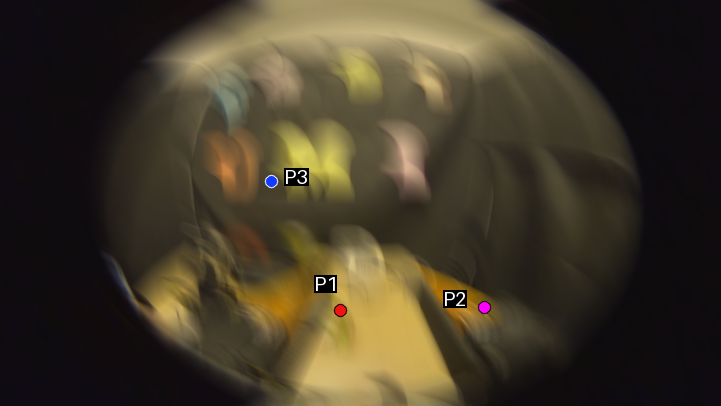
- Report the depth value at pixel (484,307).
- The camera depth at pixel (484,307) is 0.076 m.
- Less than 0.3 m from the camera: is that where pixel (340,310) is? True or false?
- False.
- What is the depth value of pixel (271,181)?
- The picture puts pixel (271,181) at a depth of 0.844 m.
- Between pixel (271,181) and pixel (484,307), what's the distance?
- Pixel (271,181) and pixel (484,307) are 0.967 m apart.
